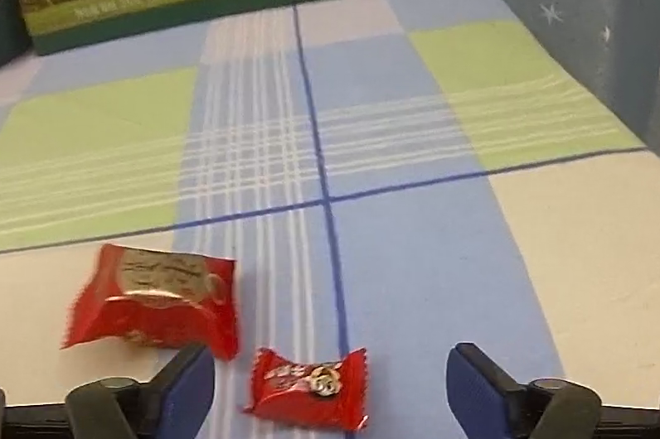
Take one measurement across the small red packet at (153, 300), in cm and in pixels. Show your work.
True size ≈ 3.6 cm
Edges: (150, 345), (157, 252)
Size in the image = √((157 − 150)² + (345 − 252)²) = 93 px
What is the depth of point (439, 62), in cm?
38.6
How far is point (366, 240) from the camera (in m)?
0.27
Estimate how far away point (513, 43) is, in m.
0.40
